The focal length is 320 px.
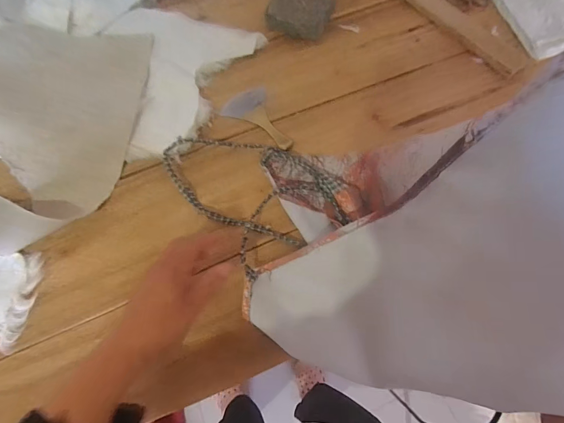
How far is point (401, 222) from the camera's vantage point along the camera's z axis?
0.336 metres

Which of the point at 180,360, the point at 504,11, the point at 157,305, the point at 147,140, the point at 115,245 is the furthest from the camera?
the point at 504,11

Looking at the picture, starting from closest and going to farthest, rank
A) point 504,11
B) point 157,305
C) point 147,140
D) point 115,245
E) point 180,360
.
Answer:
point 157,305 → point 180,360 → point 115,245 → point 147,140 → point 504,11

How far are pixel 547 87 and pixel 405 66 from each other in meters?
0.455

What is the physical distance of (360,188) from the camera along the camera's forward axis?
1.495ft

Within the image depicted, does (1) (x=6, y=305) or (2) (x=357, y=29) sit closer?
(1) (x=6, y=305)

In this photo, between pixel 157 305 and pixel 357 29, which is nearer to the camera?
pixel 157 305

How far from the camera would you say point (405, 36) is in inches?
23.32

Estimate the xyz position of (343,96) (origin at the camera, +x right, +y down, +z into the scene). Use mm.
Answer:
(107, -198, 540)

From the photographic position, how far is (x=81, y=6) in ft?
2.004

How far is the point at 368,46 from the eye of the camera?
0.581m

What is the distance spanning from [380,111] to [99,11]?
0.563m

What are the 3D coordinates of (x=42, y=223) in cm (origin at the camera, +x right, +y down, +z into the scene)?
(-34.7, 1.7, 47.2)

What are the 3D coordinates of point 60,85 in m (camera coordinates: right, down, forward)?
(-0.354, -0.203, 0.514)

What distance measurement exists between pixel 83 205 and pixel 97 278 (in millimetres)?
115

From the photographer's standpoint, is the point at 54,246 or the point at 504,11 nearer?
the point at 54,246

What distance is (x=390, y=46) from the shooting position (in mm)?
581

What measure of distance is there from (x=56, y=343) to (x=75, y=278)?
0.082 m

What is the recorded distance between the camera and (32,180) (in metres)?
0.464

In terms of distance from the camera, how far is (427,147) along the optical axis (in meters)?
0.302

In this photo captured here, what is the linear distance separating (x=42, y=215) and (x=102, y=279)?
13.8cm

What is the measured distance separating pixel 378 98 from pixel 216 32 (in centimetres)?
31.0

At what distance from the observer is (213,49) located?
22.26 inches
